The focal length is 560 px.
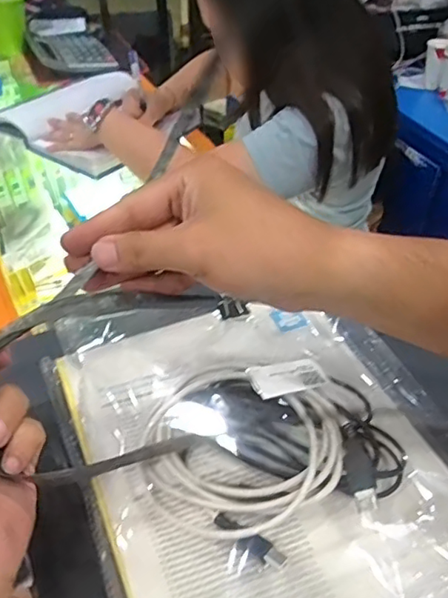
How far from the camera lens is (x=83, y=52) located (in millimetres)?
1372

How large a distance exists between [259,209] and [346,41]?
64.2cm

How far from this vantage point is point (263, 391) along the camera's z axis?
35.7 centimetres

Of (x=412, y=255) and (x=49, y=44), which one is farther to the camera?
(x=49, y=44)

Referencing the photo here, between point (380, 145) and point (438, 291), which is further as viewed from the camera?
point (380, 145)

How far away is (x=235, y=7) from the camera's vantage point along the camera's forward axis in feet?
2.89

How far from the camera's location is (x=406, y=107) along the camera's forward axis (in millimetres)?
1808

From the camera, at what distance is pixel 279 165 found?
0.87 meters

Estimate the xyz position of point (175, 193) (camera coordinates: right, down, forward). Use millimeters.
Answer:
(-26, -55, 314)

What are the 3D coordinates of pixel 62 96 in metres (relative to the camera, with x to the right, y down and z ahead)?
(-0.294, -0.360, 1.105)

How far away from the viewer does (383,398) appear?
0.41 m

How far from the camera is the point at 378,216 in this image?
1789mm

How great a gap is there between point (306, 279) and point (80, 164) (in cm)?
78.6

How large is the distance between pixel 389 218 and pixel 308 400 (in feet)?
5.10

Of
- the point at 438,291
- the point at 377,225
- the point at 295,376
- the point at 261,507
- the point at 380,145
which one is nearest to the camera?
the point at 438,291

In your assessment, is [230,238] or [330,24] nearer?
[230,238]

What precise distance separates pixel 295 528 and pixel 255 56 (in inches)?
29.98

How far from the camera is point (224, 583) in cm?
29.5

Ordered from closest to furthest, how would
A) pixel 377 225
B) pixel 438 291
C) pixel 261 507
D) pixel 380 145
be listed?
pixel 438 291 → pixel 261 507 → pixel 380 145 → pixel 377 225

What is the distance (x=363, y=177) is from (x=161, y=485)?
2.421 ft

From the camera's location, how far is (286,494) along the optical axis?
32.6 cm

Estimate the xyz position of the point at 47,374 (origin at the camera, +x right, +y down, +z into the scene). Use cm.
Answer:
(-13.5, 5.9, 42.7)

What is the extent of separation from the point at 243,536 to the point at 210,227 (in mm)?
172
